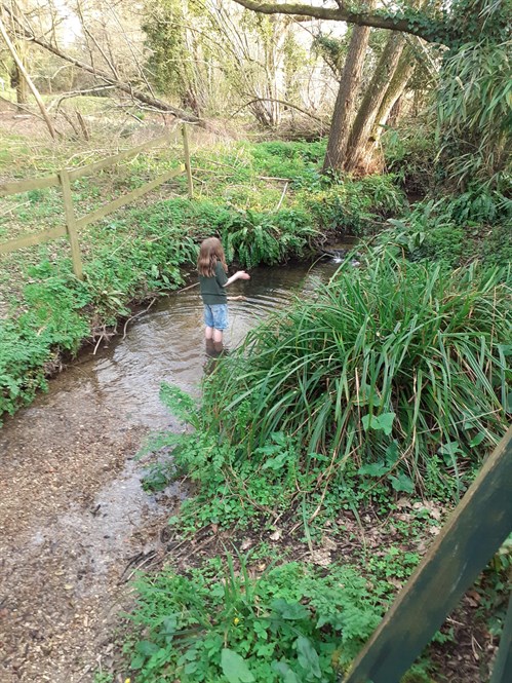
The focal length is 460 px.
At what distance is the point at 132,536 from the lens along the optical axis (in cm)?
298

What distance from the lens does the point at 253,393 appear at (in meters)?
3.31

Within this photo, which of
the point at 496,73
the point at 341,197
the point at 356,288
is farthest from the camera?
the point at 341,197

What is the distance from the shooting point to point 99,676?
207 centimetres

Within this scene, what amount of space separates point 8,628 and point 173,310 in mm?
4765

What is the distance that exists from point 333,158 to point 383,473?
10.0m

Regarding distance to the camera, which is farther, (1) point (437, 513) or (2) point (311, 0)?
(2) point (311, 0)

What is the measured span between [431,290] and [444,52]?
5003mm

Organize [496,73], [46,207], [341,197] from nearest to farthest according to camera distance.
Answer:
[496,73], [46,207], [341,197]

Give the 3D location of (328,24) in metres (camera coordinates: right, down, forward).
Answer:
(2.34, -10.17, 14.91)

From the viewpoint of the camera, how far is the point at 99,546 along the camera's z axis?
2.90 meters

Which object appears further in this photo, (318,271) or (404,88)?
(404,88)

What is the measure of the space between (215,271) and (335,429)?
8.36 feet

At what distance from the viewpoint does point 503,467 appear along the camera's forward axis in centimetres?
100

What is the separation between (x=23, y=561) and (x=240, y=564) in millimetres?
1402

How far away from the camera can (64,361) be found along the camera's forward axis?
17.0ft

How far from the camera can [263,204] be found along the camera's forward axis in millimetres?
9461

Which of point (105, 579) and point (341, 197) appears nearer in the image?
point (105, 579)

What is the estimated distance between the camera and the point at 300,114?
15914 millimetres

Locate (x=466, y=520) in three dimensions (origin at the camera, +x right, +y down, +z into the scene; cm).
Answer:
(48, 41, 107)

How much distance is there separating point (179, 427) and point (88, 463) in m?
0.83

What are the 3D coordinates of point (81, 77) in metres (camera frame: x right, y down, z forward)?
(-5.83, -8.81, 15.52)

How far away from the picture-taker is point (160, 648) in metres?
2.04
